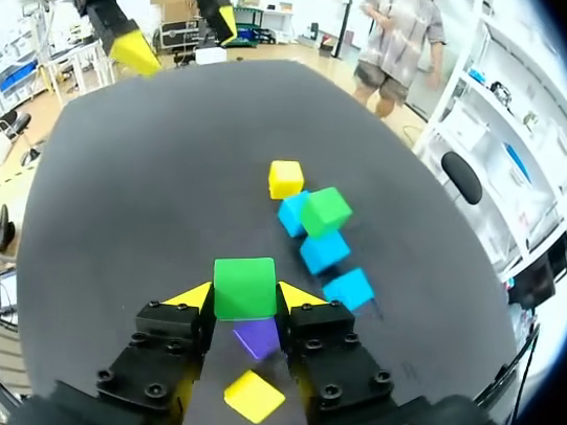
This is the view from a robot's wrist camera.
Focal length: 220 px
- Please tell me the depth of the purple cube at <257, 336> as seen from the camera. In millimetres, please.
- roughly 136 millimetres
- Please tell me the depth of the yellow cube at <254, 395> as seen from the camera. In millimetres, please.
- roughly 110 millimetres
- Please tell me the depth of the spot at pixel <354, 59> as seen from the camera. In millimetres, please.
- roughly 3183 millimetres
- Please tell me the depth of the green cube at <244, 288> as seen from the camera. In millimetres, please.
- roughly 98 millimetres
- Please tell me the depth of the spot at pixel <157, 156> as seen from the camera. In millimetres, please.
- roughly 244 millimetres
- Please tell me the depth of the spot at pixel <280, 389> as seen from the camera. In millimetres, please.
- roughly 138 millimetres
